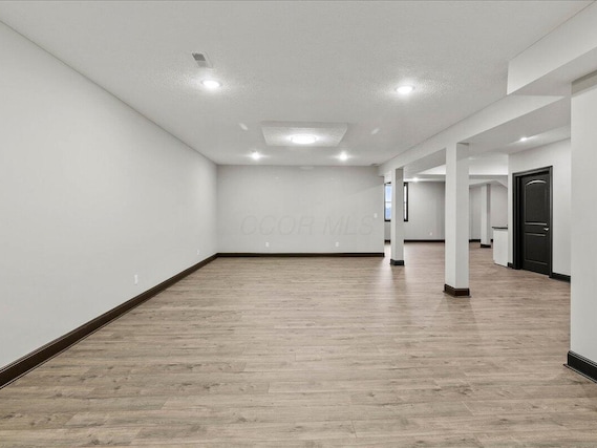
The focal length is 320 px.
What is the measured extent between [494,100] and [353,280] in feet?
12.2

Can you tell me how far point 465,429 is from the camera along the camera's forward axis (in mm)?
1811

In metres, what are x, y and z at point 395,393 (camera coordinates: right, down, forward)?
(0.67, 1.18, 2.18)

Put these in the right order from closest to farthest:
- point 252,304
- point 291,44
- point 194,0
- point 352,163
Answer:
point 194,0, point 291,44, point 252,304, point 352,163

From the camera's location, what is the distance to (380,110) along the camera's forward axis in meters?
4.27

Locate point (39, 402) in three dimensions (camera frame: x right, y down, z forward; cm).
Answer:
(-171, 118, 214)

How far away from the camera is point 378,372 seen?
2.48 meters

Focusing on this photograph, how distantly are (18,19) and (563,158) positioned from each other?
8243 mm

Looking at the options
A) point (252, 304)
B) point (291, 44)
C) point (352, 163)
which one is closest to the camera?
point (291, 44)

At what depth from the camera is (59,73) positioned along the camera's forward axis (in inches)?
117

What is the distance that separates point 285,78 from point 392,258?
5857 mm

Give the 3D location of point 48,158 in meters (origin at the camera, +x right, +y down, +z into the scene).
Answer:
(-2.20, -0.57, 2.85)

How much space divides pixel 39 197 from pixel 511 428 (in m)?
3.82

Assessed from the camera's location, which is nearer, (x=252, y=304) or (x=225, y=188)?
(x=252, y=304)

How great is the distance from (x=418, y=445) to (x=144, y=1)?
3172mm

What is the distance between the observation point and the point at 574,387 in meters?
2.23

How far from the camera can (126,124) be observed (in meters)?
4.17

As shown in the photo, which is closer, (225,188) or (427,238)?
(225,188)

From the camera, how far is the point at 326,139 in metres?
5.62

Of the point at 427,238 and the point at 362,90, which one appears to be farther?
the point at 427,238

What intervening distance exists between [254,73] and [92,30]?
1344 mm

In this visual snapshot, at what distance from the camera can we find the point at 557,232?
6185 mm

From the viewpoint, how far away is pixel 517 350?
2.86 meters
